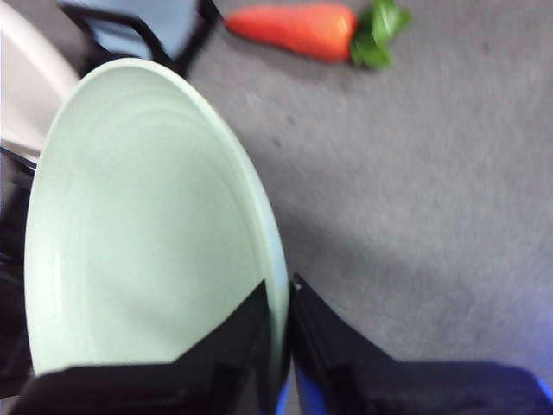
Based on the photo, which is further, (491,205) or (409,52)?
(409,52)

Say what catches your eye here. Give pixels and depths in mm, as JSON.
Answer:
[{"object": "green plate", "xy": [147, 233], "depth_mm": 192}, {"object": "carrot", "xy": [306, 27], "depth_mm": 341}]

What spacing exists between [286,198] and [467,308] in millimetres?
158

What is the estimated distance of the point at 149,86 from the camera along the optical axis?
16.1cm

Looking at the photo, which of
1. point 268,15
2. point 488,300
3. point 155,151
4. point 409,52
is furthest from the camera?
point 268,15

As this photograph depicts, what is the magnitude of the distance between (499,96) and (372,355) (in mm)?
294

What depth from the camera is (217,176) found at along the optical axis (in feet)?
0.501

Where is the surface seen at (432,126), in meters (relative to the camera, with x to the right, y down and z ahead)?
(0.119, -0.065, 0.313)

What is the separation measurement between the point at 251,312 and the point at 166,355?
0.101 metres

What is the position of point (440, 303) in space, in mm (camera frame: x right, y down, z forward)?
(110, 67, 275)

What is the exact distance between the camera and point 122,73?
0.163 metres

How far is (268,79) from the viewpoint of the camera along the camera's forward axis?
37.5 centimetres

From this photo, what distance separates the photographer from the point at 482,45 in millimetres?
321

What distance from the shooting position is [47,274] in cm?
21.6

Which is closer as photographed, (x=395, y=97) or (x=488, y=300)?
(x=488, y=300)

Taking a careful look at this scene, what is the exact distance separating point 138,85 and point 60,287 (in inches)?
4.90

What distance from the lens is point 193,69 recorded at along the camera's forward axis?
401 millimetres

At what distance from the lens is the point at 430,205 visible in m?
0.296
